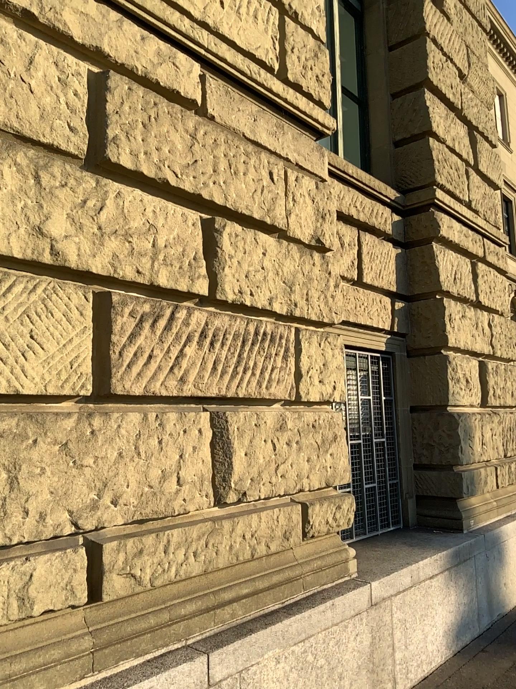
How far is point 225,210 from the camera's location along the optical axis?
10.0ft

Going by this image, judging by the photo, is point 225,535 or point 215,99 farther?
point 215,99

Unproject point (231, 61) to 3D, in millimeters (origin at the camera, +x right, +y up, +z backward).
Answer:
(-147, 1563, -3248)

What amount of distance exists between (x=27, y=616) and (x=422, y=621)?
2737mm

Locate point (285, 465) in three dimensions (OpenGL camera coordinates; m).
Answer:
(0.15, -0.70, -3.11)

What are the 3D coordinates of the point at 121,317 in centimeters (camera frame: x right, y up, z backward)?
(-58, 8, -242)

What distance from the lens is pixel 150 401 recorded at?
2.52 metres

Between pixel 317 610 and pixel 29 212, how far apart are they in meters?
2.42

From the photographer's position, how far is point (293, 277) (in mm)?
3441

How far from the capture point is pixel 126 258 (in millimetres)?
2484

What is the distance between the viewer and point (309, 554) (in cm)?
319

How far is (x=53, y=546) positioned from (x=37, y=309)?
87cm

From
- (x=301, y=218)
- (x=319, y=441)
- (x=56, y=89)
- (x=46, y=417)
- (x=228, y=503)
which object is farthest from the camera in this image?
(x=301, y=218)

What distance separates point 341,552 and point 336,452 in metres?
0.58

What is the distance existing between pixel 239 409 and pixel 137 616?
1051 millimetres

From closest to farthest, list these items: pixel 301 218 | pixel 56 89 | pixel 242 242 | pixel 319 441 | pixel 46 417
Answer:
pixel 46 417 → pixel 56 89 → pixel 242 242 → pixel 319 441 → pixel 301 218

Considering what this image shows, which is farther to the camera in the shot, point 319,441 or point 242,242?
point 319,441

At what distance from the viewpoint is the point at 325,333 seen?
3.62 m

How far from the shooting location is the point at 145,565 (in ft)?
7.73

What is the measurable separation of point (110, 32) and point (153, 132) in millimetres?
461

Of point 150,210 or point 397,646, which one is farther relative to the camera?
point 397,646

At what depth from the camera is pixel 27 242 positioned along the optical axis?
6.99 feet

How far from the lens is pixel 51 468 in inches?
82.0
